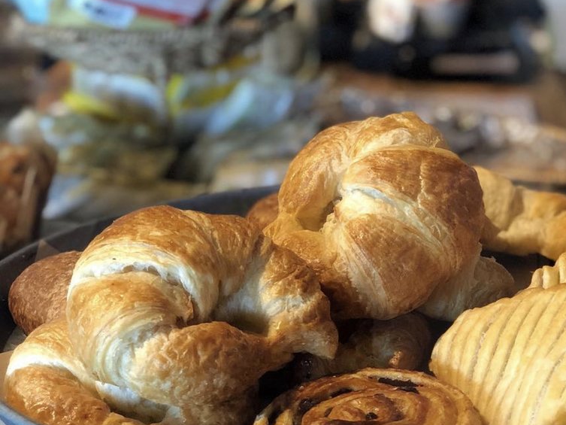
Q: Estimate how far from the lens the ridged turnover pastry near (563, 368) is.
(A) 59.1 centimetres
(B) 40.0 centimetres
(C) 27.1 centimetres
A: A
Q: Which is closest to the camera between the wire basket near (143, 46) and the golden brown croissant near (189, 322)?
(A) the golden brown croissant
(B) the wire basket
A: A
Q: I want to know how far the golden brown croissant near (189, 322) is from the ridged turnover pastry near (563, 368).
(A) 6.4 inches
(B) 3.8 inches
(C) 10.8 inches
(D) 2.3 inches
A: A
